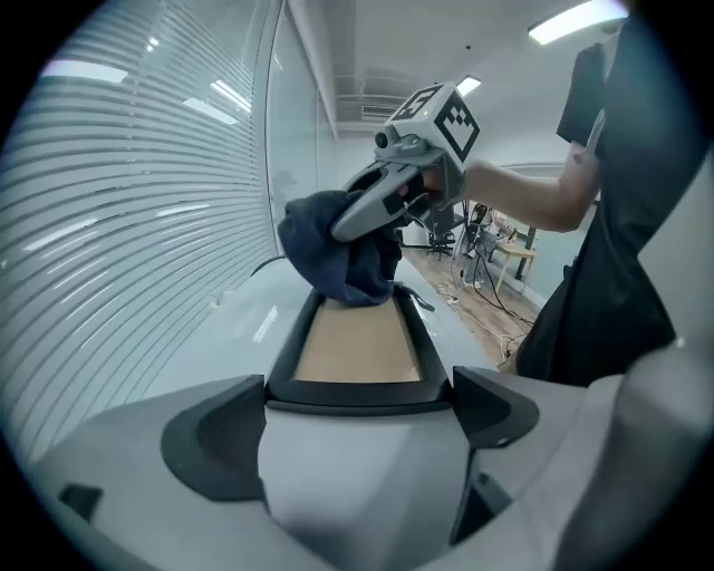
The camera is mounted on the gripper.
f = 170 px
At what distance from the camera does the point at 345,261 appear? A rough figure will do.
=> 17 centimetres.
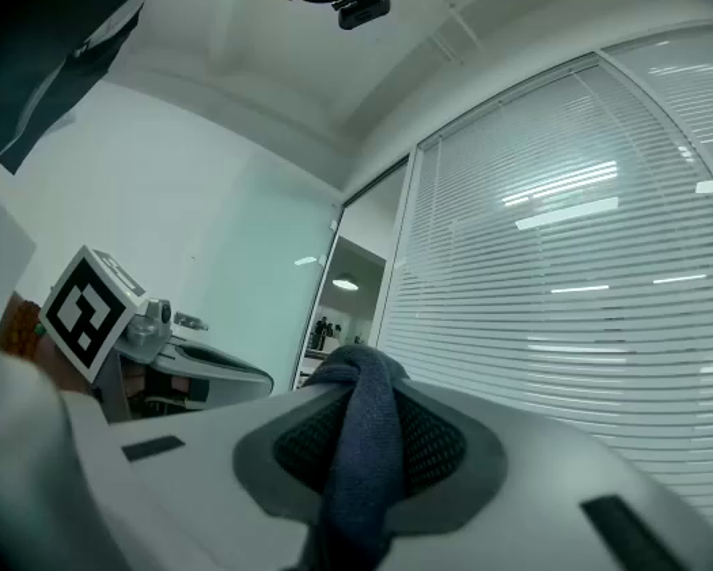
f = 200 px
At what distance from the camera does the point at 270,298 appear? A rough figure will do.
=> 146 centimetres.
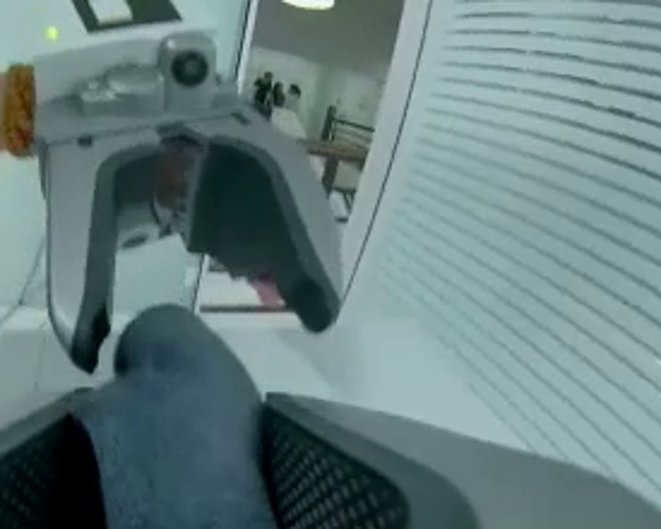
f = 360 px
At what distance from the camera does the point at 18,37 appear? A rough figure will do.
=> 74 centimetres.
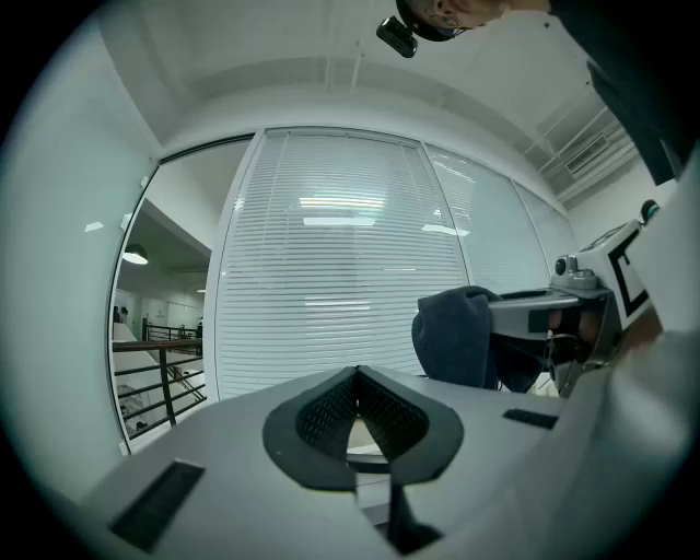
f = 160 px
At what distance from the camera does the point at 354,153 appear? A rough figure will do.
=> 87 centimetres.
